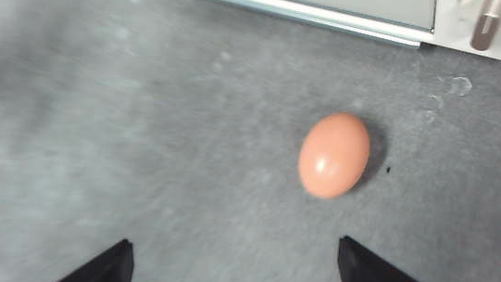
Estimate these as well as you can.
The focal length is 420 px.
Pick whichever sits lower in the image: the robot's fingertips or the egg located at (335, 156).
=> The robot's fingertips.
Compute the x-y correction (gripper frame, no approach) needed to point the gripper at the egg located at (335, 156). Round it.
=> Right by 6 cm, then down by 3 cm.
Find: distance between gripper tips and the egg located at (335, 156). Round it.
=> Approximately 16 cm.
